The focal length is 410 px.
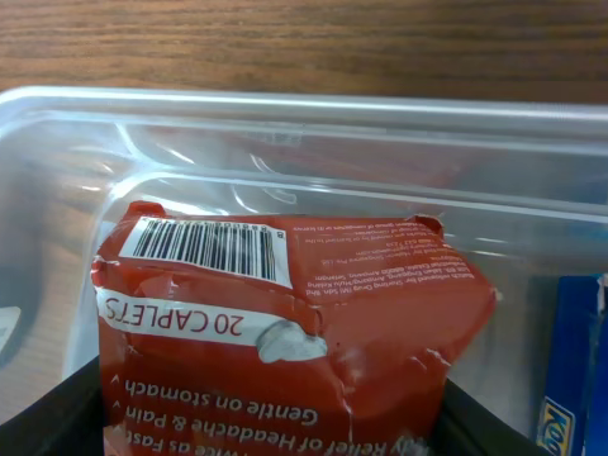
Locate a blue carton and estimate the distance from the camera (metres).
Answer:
[607,369], 0.100 metres

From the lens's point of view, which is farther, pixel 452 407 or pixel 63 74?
pixel 63 74

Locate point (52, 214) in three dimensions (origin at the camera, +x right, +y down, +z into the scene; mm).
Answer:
(-110, -6, 169)

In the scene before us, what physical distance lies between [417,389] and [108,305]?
0.052m

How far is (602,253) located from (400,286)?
0.087m

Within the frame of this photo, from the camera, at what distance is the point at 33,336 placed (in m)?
0.165

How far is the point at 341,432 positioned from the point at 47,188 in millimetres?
164

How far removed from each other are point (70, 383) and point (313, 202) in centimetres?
9.8

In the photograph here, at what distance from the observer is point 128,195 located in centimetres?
16.1

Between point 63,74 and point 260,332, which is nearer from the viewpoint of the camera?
point 260,332

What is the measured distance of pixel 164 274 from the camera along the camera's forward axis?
6.7cm

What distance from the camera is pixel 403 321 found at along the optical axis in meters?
0.069

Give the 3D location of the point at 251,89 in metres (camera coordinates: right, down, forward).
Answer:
(-0.021, -0.054, 0.158)

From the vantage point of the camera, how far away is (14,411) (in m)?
0.163

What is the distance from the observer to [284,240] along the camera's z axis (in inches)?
3.18

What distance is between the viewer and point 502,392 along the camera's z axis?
0.420ft

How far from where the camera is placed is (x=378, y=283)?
0.240ft

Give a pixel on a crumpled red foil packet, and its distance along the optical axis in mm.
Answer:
(290,331), 64 mm

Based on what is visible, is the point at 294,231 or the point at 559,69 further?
the point at 559,69
